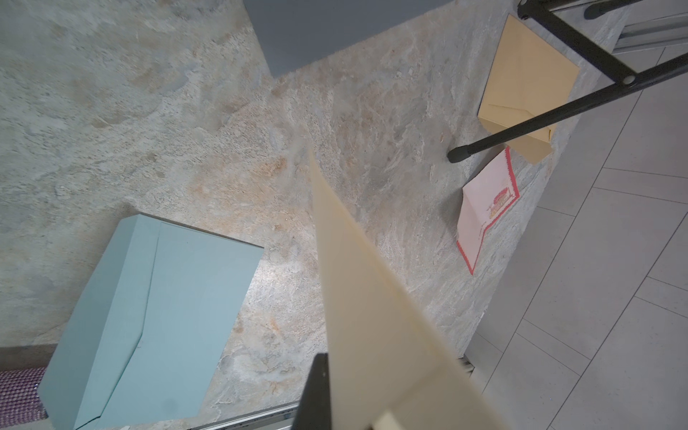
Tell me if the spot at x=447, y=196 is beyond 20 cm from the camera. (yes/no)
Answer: Yes.
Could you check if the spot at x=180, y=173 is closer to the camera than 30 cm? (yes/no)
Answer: Yes.
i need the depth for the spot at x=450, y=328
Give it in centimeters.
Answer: About 51.5 cm from the camera.
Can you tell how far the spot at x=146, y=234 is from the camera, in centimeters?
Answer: Estimated at 20.1 cm.
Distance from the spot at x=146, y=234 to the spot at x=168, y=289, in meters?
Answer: I'd say 0.055 m.
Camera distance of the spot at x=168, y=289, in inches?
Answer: Estimated at 8.9 in.
